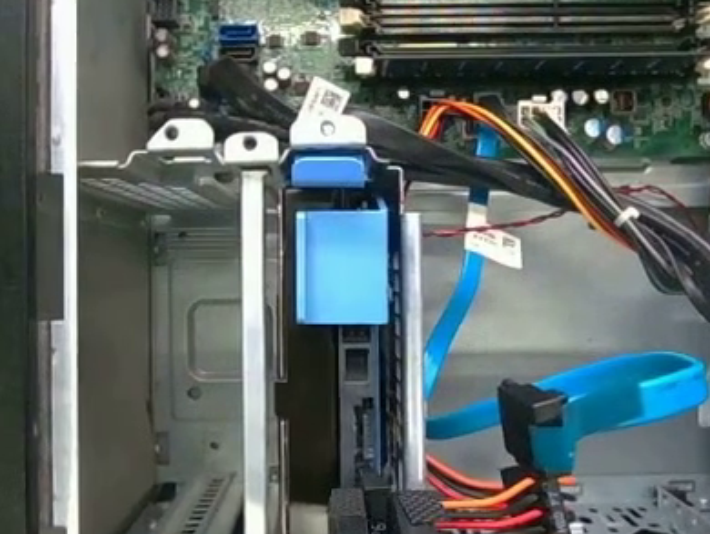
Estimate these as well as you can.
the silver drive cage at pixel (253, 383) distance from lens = 0.17 metres
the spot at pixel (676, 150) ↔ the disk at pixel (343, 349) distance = 0.21 metres
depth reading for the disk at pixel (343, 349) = 0.17 metres
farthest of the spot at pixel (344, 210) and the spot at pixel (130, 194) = The spot at pixel (130, 194)
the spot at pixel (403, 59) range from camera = 0.28 metres
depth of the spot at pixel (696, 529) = 0.28 metres
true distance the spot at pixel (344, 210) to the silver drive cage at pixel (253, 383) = 0.05 metres
